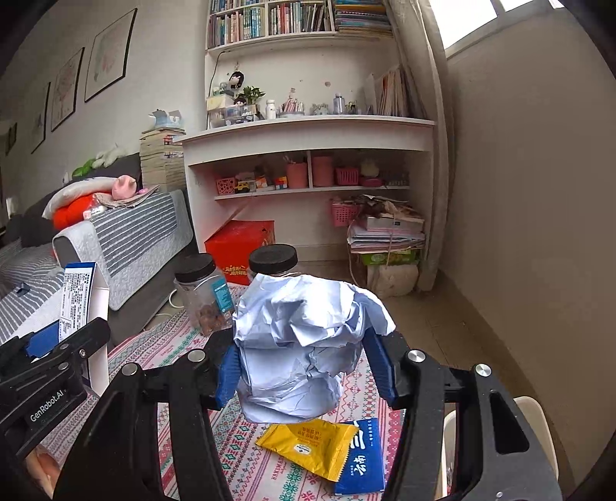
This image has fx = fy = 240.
Operator: How far away does the surface at <310, 128> sit from the point where this was shot in millimetres?
Robot: approx. 761 millimeters
Operator: Tell me the distance from the camera to the surface at <434, 192>. (in millimetres)
Robot: approx. 826 millimeters
Operator: Which lies at the greater depth: the surface at <333, 256> or the surface at <156, 357>?
Robot: the surface at <333, 256>
Operator: Compute the depth of the surface at <407, 266> in camera coordinates. (in millimetres)
Robot: approx. 940 millimeters
Operator: please estimate depth for the surface at <369, 429>
(in millimetres)
Robot: approx. 228 millimeters
Operator: Checking: how far is the surface at <300, 101> from my camera right now in millimetres?
Robot: approx. 1081 millimeters
